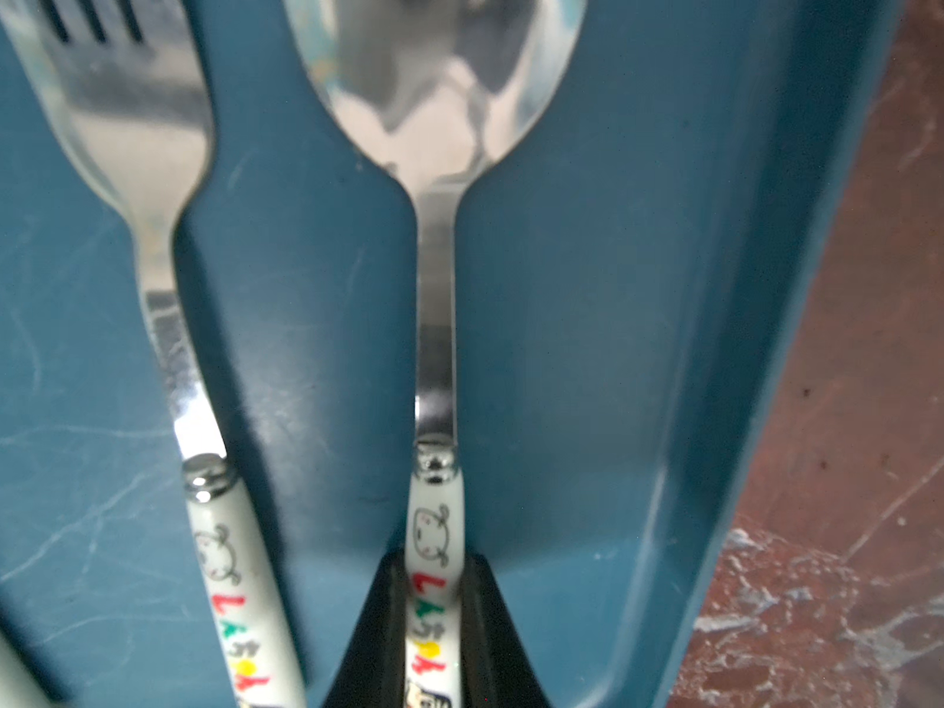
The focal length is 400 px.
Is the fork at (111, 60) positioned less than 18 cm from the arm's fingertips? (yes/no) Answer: yes
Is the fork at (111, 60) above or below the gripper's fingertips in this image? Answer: above
